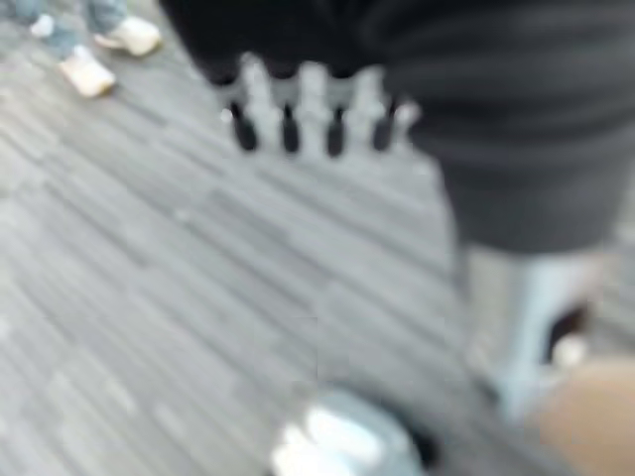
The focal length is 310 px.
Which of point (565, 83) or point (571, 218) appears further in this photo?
point (571, 218)

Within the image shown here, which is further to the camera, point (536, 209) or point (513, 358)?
point (513, 358)

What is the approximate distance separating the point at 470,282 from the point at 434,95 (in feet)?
0.306

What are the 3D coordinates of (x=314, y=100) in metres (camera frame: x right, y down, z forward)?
(-0.025, -0.379, 0.752)

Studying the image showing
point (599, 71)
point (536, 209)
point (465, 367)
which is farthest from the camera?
point (465, 367)

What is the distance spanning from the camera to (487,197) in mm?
113

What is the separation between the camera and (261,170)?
711mm

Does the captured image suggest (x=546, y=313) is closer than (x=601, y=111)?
No

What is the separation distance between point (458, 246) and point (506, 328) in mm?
54

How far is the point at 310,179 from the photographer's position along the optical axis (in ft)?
2.253

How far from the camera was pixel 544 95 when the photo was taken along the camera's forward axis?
0.267 ft

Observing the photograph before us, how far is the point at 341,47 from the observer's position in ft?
0.274

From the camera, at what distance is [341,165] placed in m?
0.689

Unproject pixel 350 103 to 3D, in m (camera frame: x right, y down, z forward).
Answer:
(0.010, -0.060, 0.121)

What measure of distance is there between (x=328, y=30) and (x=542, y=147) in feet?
0.227

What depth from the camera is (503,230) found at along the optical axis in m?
0.121

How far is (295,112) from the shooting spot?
0.136 m

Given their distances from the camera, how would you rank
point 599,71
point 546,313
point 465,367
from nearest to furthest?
point 599,71 → point 546,313 → point 465,367

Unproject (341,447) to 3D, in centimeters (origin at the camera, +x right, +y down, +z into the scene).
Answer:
(2.2, 23.9, 39.0)

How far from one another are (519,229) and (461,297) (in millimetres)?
62

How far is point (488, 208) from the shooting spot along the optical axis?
0.117 meters

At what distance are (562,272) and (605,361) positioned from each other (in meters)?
0.206
